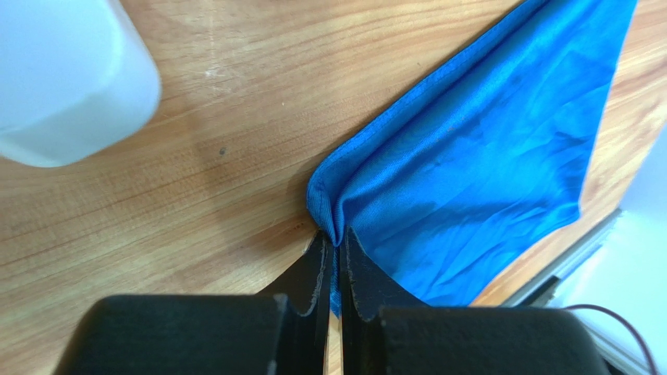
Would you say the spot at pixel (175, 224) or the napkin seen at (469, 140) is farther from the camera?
the napkin seen at (469, 140)

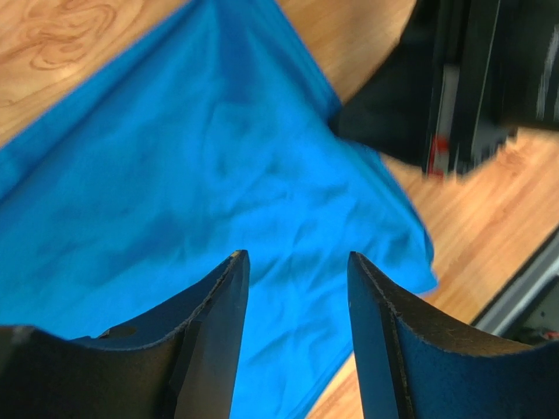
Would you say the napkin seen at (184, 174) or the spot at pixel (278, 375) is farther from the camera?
the spot at pixel (278, 375)

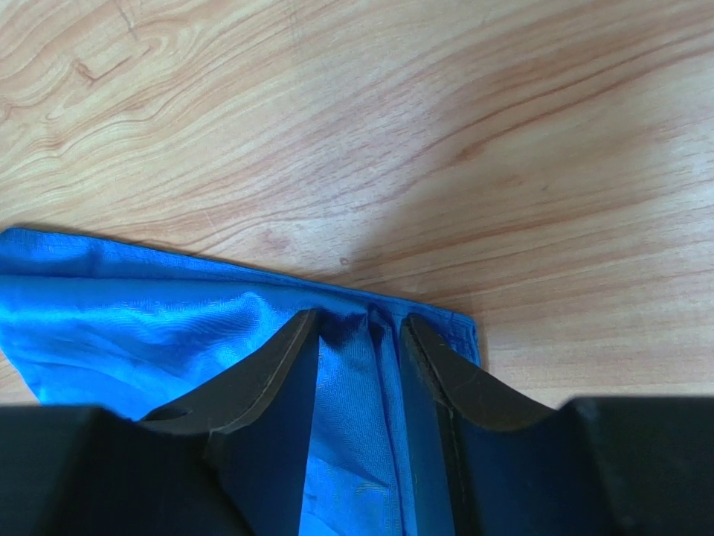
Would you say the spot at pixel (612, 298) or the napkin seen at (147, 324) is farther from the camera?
the napkin seen at (147, 324)

